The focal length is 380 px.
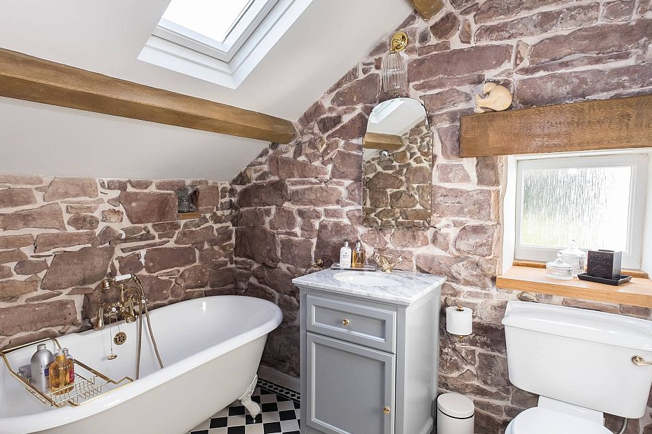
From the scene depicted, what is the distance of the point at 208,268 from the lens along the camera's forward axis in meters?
2.98

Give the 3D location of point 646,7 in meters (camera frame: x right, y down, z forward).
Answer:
(1.35, -0.88, 1.68)

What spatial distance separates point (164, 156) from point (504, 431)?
256 centimetres

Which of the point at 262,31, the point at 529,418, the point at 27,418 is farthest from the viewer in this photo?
the point at 262,31

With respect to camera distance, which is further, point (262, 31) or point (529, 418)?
point (262, 31)

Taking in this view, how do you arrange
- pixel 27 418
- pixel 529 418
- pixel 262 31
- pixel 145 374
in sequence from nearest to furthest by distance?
pixel 27 418
pixel 529 418
pixel 262 31
pixel 145 374

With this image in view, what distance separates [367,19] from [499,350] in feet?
6.32

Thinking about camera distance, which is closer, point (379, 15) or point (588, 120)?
point (588, 120)

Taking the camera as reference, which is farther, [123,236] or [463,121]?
[123,236]

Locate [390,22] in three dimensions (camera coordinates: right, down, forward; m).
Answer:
(0.37, -1.12, 2.25)

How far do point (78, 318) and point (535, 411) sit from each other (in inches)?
98.2

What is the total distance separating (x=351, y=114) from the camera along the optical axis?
2497 mm

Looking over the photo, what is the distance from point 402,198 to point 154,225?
170 centimetres

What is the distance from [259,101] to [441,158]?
114 centimetres

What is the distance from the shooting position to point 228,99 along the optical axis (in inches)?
87.5

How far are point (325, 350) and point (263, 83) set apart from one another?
1.53m

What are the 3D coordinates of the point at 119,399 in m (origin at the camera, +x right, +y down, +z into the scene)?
(-0.83, 0.74, 1.48)

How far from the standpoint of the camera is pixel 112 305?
2.30 meters

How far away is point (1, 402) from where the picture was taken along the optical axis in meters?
1.71

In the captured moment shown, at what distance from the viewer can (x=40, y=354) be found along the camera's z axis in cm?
178

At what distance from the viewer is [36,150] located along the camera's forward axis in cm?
187

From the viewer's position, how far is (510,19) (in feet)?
6.43

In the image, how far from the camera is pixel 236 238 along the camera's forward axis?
125 inches
